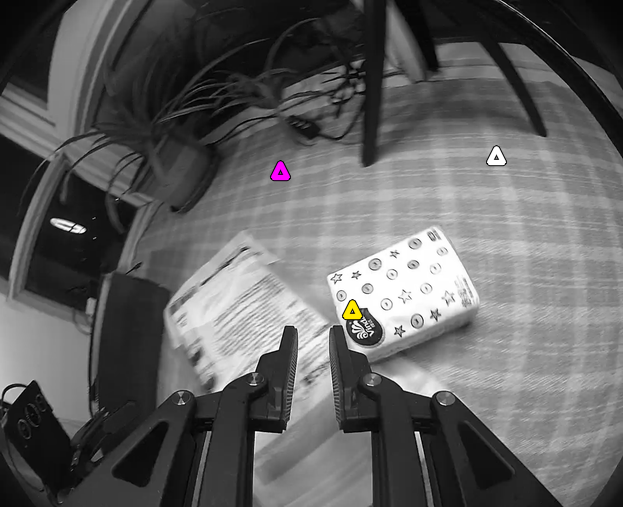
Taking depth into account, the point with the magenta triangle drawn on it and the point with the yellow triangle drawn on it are 199 millimeters apart.
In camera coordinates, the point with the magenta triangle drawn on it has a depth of 255 millimeters.
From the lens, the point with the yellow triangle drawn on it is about 118 millimeters away.
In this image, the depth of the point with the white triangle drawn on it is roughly 125 millimeters.
